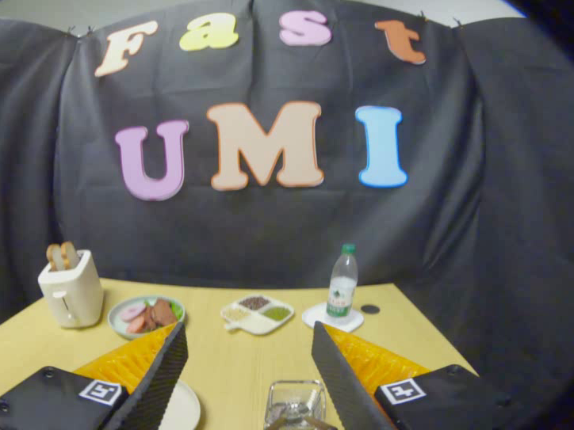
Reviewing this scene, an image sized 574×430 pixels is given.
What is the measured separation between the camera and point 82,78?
0.69 metres

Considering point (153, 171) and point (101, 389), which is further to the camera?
point (153, 171)

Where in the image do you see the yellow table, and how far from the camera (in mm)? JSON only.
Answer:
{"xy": [236, 363], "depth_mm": 433}

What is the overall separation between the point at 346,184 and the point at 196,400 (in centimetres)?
77.1

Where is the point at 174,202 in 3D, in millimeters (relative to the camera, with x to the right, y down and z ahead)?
(-373, -53, 813)

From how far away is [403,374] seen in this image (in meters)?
0.08

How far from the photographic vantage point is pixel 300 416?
0.28 metres

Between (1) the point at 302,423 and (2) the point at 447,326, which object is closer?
(1) the point at 302,423

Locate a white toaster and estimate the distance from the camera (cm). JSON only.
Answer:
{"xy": [71, 291], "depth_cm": 42.8}

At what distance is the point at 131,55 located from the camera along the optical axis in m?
0.70

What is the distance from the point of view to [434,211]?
814 mm

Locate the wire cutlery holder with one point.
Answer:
(294,409)

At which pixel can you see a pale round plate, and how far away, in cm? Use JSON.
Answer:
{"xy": [179, 413], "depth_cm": 26.7}

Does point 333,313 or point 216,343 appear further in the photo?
point 333,313

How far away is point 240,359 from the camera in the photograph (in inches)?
17.58

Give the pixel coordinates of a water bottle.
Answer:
(342, 282)

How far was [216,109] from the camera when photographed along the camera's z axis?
2.526 ft

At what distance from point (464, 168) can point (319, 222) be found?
0.59 m

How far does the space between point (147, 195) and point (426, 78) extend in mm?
1157

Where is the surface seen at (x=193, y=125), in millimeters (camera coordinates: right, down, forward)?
(-298, -346, 774)

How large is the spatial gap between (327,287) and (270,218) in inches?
13.64

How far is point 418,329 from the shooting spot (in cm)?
53.2
